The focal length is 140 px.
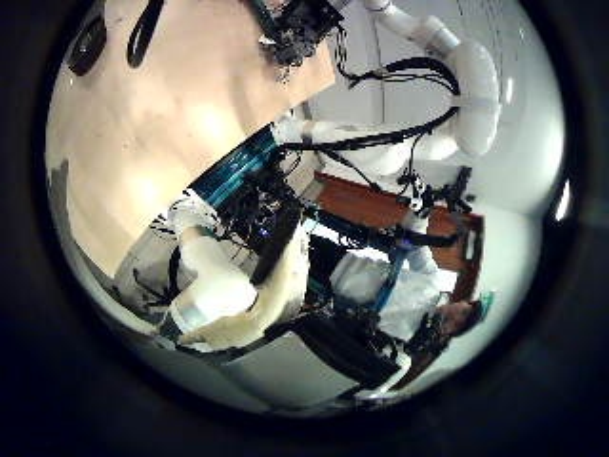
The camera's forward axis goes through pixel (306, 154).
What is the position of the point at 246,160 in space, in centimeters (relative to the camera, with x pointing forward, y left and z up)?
(46.5, 20.4, -2.2)

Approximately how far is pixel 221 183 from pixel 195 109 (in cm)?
23.8

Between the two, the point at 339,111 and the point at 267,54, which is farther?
the point at 339,111

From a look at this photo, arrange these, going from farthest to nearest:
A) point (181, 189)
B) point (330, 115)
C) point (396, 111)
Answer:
point (330, 115) → point (396, 111) → point (181, 189)

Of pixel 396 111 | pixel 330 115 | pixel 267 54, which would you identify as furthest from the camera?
pixel 330 115

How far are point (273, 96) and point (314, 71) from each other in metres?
0.261

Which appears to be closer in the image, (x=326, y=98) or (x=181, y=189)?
(x=181, y=189)

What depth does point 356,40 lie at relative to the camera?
830mm

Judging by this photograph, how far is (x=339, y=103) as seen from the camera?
1260mm

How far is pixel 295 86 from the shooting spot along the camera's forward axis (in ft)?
1.671

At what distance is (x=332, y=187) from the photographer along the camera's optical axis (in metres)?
1.852

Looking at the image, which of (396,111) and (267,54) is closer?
(267,54)

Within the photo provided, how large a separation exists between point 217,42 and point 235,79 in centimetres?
11.1

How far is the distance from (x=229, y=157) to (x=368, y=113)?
1.129 m

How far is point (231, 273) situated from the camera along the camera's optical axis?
17.3 cm

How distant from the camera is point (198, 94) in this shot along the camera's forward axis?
27.2 centimetres

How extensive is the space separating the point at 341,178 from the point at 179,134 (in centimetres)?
166.0

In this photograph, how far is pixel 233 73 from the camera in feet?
1.065

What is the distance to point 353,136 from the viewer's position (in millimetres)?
350

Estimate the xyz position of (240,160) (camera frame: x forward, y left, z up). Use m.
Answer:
(0.448, 0.217, -0.021)

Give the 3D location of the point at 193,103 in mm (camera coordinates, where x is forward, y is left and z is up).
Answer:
(268, 264, 118)

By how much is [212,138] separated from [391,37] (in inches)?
44.70

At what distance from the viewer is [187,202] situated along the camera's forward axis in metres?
0.310
